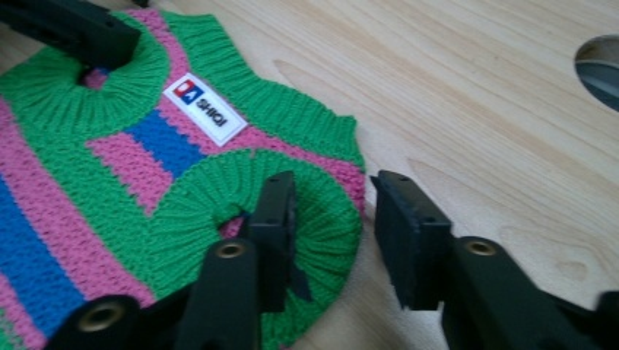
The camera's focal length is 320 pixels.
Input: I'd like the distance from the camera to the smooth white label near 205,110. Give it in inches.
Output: Maybe 5.0 in.
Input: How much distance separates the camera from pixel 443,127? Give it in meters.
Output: Roughly 0.130 m from the viewpoint.
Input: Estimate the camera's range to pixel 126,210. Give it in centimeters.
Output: Depth: 11.1 cm.
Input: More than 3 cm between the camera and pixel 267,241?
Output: yes
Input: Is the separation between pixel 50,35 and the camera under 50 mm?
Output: no
